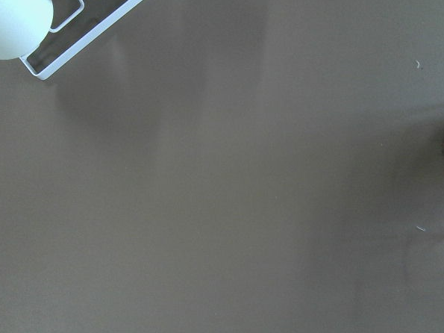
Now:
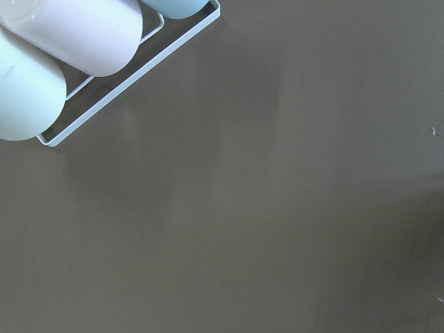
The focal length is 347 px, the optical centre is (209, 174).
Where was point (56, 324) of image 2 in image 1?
[47, 250]
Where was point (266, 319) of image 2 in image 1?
[249, 245]
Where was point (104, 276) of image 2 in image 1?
[93, 205]
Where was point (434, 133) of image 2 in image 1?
[419, 66]
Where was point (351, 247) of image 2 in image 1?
[334, 177]
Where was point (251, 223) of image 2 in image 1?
[237, 154]
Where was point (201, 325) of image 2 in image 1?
[187, 250]
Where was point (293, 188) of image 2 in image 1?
[278, 120]
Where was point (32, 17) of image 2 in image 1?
out of view
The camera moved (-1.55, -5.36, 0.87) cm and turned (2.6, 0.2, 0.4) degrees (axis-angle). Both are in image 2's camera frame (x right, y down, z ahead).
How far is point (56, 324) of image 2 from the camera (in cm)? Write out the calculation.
In image 1: (47, 250)
Lens distortion: small
Corrected for the turn = (47, 250) rotated by (-2.6, -0.2, -0.4) degrees = (44, 268)
Shift in y = 268 - 324 = -56 px
Pixels from centre = 268 - 174 = 94 px
Depth = (focal length * move down - pixels from centre * move ahead) / shift = (347 * (-5.36) - 94 * 0.87) / (-56) = (-1859.92 - 81.78) / (-56) = -1941.7 / (-56) = 34.7 cm
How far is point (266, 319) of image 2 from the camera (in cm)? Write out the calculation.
In image 1: (249, 245)
Lens distortion: small
Corrected for the turn = (249, 245) rotated by (-2.6, -0.2, -0.4) degrees = (249, 261)
Shift in y = 261 - 319 = -58 px
Pixels from centre = 261 - 174 = 87 px
Depth = (focal length * move down - pixels from centre * move ahead) / shift = (347 * (-5.36) - 87 * 0.87) / (-58) = (-1859.92 - 75.69) / (-58) = -1935.61 / (-58) = 33.4 cm
